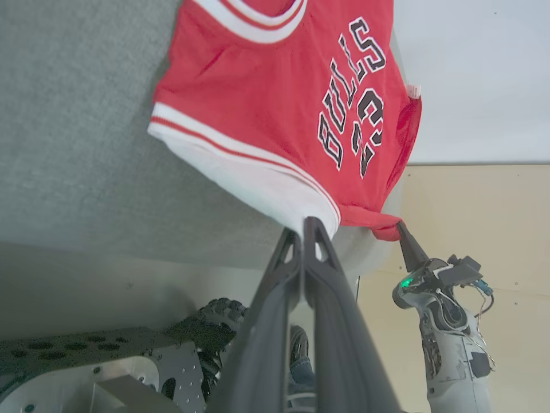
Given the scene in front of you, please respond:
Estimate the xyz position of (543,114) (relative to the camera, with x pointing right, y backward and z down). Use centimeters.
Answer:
(83.6, -78.7, -29.1)

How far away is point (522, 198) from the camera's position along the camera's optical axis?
38.12 inches

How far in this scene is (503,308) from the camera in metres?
0.929

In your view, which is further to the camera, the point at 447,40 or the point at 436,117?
the point at 436,117

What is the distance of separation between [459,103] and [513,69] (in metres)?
0.164

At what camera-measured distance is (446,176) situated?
112.5 centimetres

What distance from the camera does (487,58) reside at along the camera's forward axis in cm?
68.5

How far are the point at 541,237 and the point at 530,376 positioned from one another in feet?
1.621

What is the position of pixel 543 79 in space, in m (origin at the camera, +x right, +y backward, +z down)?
(0.737, -0.692, -0.353)

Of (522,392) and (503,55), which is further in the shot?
(522,392)

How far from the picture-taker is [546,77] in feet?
2.236

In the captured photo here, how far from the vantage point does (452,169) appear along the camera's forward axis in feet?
3.663

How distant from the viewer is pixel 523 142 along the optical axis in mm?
914

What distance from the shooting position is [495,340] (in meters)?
0.917

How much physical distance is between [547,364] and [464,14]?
1.137m

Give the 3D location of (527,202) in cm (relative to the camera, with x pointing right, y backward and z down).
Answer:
(95.5, -95.7, -1.7)

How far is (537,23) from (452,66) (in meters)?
0.194

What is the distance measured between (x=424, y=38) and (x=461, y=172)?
63.9 centimetres

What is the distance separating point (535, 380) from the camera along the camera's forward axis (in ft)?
2.729

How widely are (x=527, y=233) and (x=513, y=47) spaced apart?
67.7 cm

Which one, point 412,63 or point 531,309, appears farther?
point 531,309
